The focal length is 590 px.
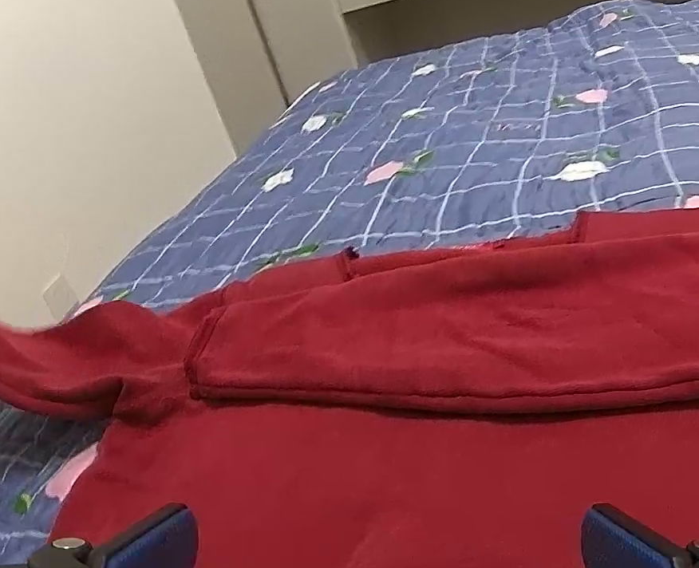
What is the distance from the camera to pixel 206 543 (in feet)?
0.86

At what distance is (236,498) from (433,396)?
113 millimetres

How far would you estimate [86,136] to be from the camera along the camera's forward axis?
1.53 meters

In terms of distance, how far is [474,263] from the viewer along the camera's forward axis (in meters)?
0.37

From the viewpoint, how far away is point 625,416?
9.66 inches

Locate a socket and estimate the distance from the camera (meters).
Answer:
[62,293], 1.415 meters

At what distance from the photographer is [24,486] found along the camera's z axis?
37.4cm

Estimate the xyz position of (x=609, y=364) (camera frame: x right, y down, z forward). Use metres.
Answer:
(0.125, 0.036, 0.268)

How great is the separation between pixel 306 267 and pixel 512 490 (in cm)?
26.3

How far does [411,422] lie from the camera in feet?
0.96

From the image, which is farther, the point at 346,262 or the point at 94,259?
the point at 94,259

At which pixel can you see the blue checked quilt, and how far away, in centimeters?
(542, 119), 67.3 centimeters

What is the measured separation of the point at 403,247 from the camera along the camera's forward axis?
491mm

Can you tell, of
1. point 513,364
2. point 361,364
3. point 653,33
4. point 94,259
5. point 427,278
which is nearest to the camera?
point 513,364

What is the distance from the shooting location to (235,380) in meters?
0.35

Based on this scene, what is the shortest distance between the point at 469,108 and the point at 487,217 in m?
0.35

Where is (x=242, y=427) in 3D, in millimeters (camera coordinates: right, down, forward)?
(-62, 81, 331)

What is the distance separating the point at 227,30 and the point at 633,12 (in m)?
1.36

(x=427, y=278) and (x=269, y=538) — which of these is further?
(x=427, y=278)
